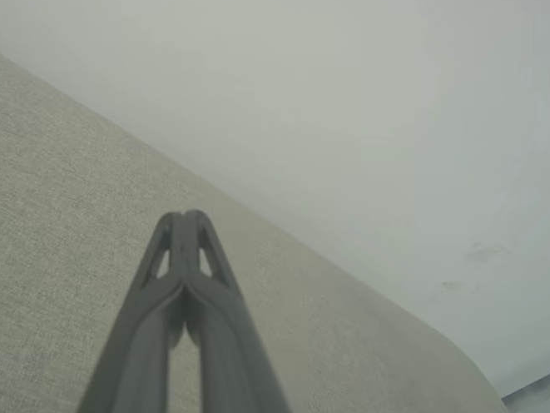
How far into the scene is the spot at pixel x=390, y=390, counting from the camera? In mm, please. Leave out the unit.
399
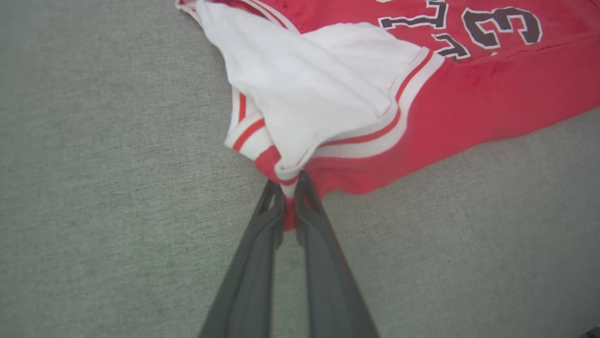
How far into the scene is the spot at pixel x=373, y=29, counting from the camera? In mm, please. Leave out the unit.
165
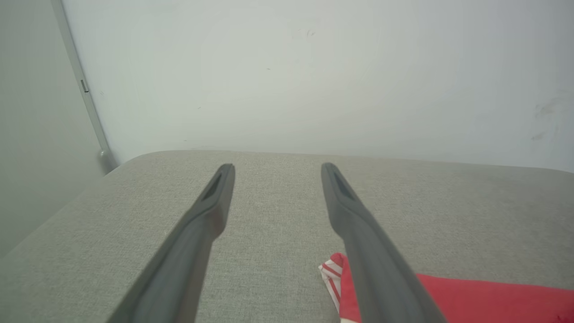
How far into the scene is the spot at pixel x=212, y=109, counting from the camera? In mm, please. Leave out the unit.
665
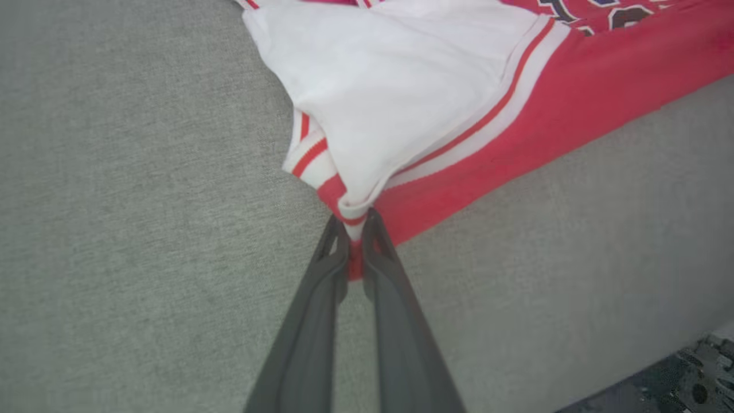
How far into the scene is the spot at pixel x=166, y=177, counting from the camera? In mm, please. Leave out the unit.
143
